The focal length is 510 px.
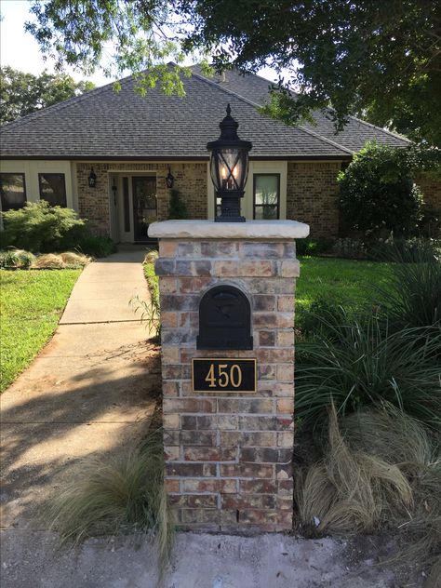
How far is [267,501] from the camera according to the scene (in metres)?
2.70

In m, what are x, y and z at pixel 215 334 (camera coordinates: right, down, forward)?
(-0.03, 0.20, 2.52)

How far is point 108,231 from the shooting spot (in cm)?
1592

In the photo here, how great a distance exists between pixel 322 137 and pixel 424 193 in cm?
387

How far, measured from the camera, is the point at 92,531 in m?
2.70

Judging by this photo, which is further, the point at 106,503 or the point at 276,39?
the point at 276,39

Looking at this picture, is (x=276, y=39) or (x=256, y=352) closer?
(x=256, y=352)

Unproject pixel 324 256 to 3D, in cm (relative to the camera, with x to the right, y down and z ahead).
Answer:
(287, -104, 1408)

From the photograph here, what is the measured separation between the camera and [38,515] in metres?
2.93

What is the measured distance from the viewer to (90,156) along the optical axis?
591 inches

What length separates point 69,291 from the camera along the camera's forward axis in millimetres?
9352

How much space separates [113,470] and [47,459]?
926 millimetres

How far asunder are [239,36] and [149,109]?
13788 millimetres

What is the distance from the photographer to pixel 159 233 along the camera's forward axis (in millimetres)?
2461

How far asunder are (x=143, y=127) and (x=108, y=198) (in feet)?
8.95

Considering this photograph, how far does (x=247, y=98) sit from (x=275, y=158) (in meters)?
5.09

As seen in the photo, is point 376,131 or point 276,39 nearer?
point 276,39

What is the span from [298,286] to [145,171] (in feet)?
28.4

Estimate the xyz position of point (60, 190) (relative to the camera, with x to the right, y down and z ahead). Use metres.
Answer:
(-4.90, -3.19, 15.65)

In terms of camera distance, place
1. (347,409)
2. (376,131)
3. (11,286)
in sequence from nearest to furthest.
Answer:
(347,409) → (11,286) → (376,131)

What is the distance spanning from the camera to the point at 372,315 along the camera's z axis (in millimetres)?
4555

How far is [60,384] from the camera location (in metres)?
5.05

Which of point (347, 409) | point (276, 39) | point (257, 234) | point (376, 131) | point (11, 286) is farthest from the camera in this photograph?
point (376, 131)
